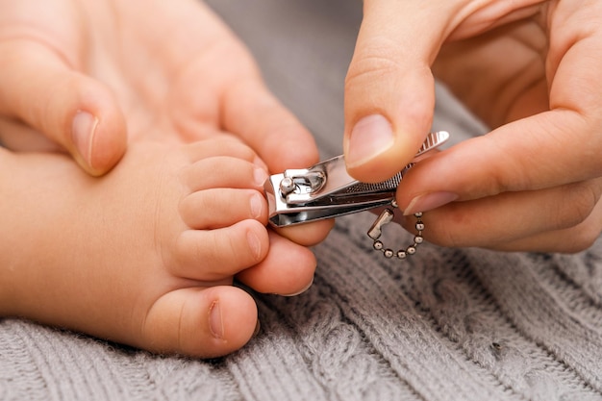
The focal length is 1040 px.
> Give me the range from the camera to the ball chain seen at (401, 251). Answer in m. Reply in plain English.
Maybe 0.303m.
> how far between the spot at (490, 221) and the metal nail clipper seen at (332, 188)
Answer in m. Reply in plain English.
0.048m
> From the camera, how far is the metal nail clipper (m)? Reply in plain English.
It's 0.287m away.
> So how far away from us is the spot at (318, 220) in this picture (m)? Reply in plain English.
About 0.294m.
> Where along the depth axis is the spot at (490, 221), counting from the camera (m)? Reply in plain English.
About 0.298m.
> Range to the spot at (234, 225) (m)? Reply in plain English.
It's 0.287m away.
